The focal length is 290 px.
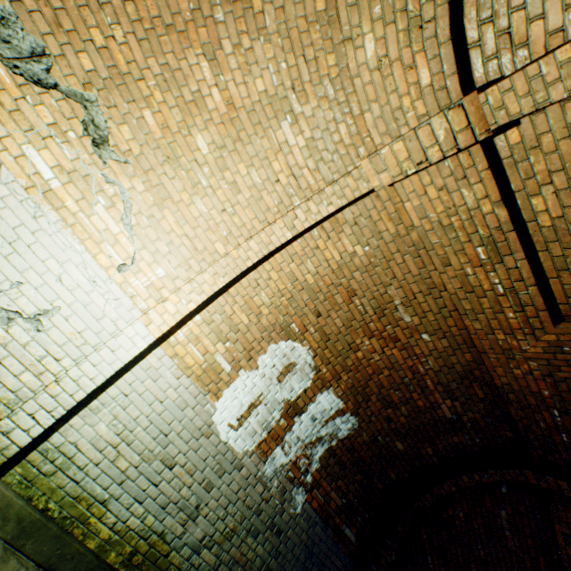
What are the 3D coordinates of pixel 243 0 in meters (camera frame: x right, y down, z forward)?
(-0.39, -2.63, 2.63)

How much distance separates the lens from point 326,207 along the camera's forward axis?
10.8 ft

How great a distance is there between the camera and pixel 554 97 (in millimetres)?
1776

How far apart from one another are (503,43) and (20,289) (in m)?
4.28

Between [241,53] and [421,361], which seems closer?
[241,53]

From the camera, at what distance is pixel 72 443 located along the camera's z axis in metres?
2.66

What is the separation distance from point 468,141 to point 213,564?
16.3 feet

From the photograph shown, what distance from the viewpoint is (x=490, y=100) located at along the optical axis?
206cm

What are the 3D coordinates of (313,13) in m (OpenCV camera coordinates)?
(0.25, -2.45, 2.58)

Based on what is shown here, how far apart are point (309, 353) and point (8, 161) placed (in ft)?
12.3

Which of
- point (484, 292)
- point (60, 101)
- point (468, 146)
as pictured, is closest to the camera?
point (468, 146)

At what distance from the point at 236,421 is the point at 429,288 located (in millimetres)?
2940

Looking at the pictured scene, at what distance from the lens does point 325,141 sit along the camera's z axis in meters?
3.15

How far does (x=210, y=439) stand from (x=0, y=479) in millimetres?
1796

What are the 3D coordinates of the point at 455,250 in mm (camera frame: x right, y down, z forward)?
(1800, -373, 3023)

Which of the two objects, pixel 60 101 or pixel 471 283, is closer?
pixel 60 101

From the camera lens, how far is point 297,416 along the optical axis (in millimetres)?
4051

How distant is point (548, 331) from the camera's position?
2939 mm

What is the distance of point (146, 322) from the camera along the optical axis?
295cm

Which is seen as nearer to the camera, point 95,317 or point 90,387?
point 90,387

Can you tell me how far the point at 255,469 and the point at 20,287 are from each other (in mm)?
3253

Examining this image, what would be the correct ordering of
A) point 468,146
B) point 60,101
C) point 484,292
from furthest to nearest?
point 484,292
point 60,101
point 468,146

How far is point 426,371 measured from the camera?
421cm
